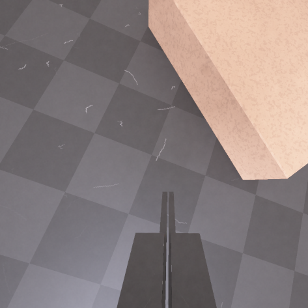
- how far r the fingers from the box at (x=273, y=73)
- 11.5 centimeters.
